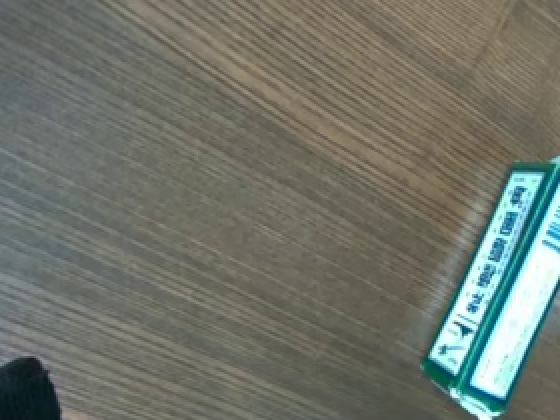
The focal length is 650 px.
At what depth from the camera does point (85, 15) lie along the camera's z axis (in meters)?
0.223

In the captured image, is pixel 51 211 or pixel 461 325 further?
pixel 461 325

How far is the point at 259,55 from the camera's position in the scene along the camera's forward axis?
0.237m

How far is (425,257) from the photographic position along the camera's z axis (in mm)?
259

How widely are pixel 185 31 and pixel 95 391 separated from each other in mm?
126

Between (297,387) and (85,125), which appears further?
(297,387)

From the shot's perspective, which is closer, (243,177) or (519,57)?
(243,177)

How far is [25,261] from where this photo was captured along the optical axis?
22.6 centimetres

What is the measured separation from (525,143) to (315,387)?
13.2 centimetres

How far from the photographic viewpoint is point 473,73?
0.257 metres

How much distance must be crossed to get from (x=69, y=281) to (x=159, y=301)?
0.030 metres

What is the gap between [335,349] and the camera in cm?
25.3

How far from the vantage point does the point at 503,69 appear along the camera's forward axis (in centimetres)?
26.0

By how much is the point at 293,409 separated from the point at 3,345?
10.1cm

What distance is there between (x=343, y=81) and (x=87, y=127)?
0.301ft

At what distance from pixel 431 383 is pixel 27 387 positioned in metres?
0.199

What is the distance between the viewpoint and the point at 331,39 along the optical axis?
0.242 m

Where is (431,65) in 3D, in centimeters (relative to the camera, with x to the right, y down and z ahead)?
(6.1, -5.8, 25.3)

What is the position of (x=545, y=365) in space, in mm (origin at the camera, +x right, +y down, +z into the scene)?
(117, 69, 277)

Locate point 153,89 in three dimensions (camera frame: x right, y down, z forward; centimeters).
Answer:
(-4.3, -4.2, 23.0)

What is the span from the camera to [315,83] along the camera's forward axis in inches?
9.54
